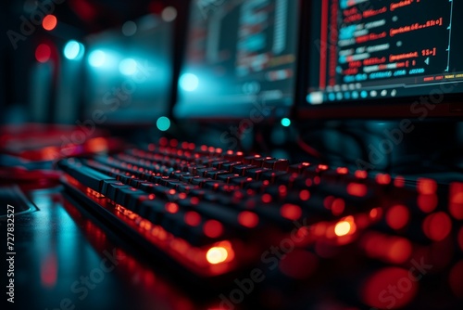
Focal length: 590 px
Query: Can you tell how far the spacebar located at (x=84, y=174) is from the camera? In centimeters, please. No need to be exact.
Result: 70 cm
